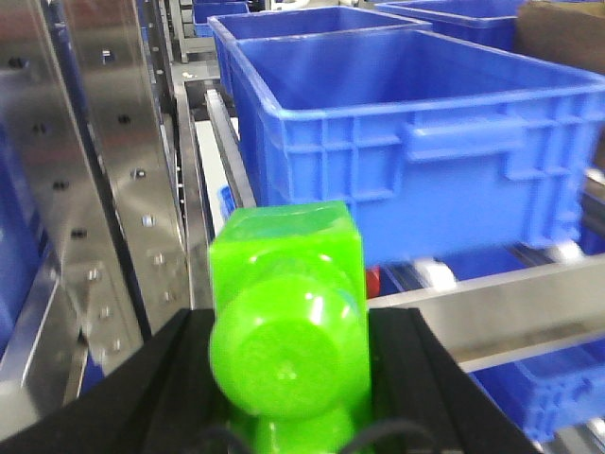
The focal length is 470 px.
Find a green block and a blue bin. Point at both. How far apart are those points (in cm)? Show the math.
Green block: at (284, 273), depth ≈ 9.6 cm
Blue bin: at (397, 142), depth ≈ 38.7 cm
Offset across the image ≈ 11.2 cm
Depth offset = 38.7 - 9.6 = 29.1 cm
Total distance = √(offset across the image² + depth offset²) = √(11.2² + 29.1²) = 31.2 cm
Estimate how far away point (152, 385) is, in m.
0.088
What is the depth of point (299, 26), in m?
1.220
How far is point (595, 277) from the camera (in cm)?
45.3
